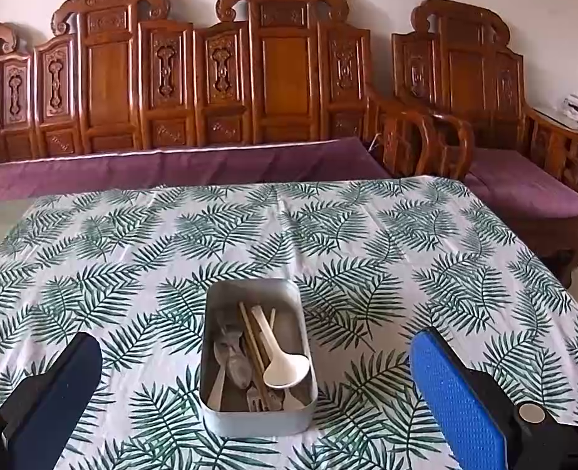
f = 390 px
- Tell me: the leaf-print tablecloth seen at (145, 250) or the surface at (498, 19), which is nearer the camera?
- the leaf-print tablecloth seen at (145, 250)
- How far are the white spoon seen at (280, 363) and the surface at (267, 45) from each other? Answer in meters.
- 1.28 meters
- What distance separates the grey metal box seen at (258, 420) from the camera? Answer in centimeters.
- 35 centimeters
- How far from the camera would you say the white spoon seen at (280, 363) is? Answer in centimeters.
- 44 centimeters
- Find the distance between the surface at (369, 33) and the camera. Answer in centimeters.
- 138 centimeters
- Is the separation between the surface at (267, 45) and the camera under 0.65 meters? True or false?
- false
